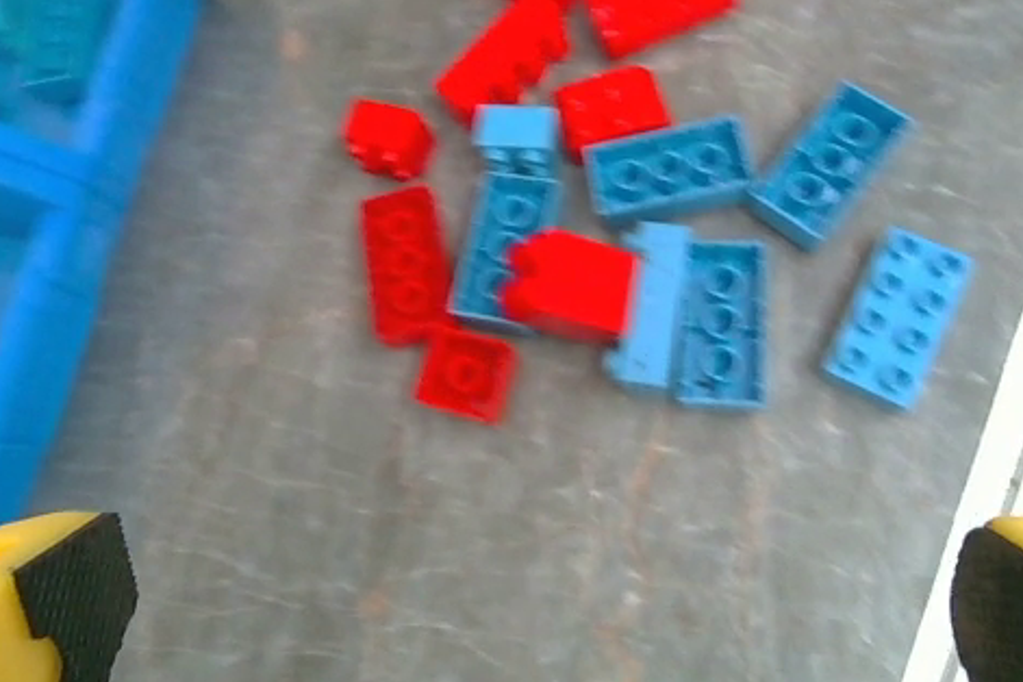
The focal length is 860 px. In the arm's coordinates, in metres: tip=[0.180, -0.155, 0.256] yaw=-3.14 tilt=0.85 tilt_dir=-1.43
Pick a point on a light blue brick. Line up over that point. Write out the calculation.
Light blue brick: at (678, 170)
Where the gripper would land: (656, 572)
Offset right in the image ≈ 0.019 m
Offset up in the image ≈ 0.157 m
Image right, in the arm's axes = (cos(yaw), sin(yaw)) = (cos(-3.14), sin(-3.14)) = (-1.000, -0.002)
Image up, in the arm's axes = (-sin(yaw), cos(yaw)) = (0.002, -1.000)
Move = offset right · image right + offset up · image up = 0.019 · (-1.000, -0.002) + 0.157 · (0.002, -1.000) = (-0.019, -0.157) m
Target = tip + move = (0.180, -0.155) + (-0.019, -0.157) = (0.161, -0.312) m
Distance to move = √((-0.019)² + (-0.157)²) = 0.158 m
Lined up before the move (within 0.02 m)? 0.158 ≥ 0.02, so no
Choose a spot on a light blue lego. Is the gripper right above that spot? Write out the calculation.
Light blue lego: at (880, 355)
Where the gripper would land: (656, 572)
Offset right in the image ≈ 0.087 m
Offset up in the image ≈ 0.074 m
Image right, in the arm's axes = (cos(yaw), sin(yaw)) = (cos(-3.14), sin(-3.14)) = (-1.000, -0.002)
Image up, in the arm's axes = (-sin(yaw), cos(yaw)) = (0.002, -1.000)
Move = offset right · image right + offset up · image up = 0.087 · (-1.000, -0.002) + 0.074 · (0.002, -1.000) = (-0.087, -0.074) m
Target = tip + move = (0.180, -0.155) + (-0.087, -0.074) = (0.093, -0.229) m
Distance to move = √((-0.087)² + (-0.074)²) = 0.114 m
Lined up (within 0.02 m)? 0.114 ≥ 0.02, so no
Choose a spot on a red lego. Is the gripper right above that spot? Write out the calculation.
Red lego: at (654, 1)
Where the gripper would land: (656, 572)
Offset right in the image ≈ 0.014 m
Offset up in the image ≈ 0.238 m
Image right, in the arm's axes = (cos(yaw), sin(yaw)) = (cos(-3.14), sin(-3.14)) = (-1.000, -0.002)
Image up, in the arm's axes = (-sin(yaw), cos(yaw)) = (0.002, -1.000)
Move = offset right · image right + offset up · image up = 0.014 · (-1.000, -0.002) + 0.238 · (0.002, -1.000) = (-0.014, -0.238) m
Target = tip + move = (0.180, -0.155) + (-0.014, -0.238) = (0.166, -0.393) m
Distance to move = √((-0.014)² + (-0.238)²) = 0.238 m
Lined up (within 0.02 m)? 0.238 ≥ 0.02, so no
